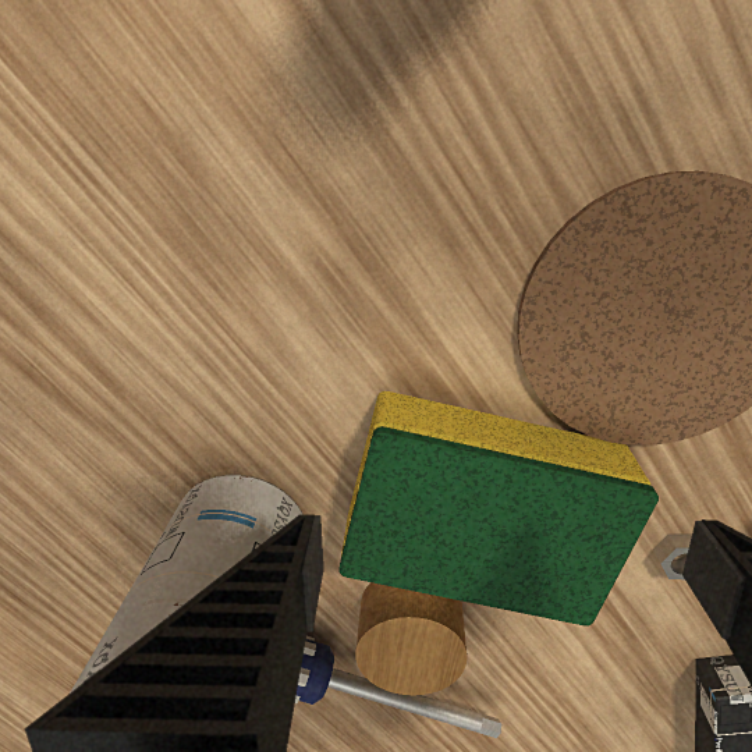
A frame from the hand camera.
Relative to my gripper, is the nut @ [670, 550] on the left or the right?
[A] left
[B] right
[B]
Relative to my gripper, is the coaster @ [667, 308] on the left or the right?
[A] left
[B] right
[B]
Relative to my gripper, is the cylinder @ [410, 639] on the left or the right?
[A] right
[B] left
[B]
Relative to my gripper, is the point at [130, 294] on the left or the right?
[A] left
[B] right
[A]
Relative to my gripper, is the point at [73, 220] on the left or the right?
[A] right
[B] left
[B]
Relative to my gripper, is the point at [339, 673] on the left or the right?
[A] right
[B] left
[B]
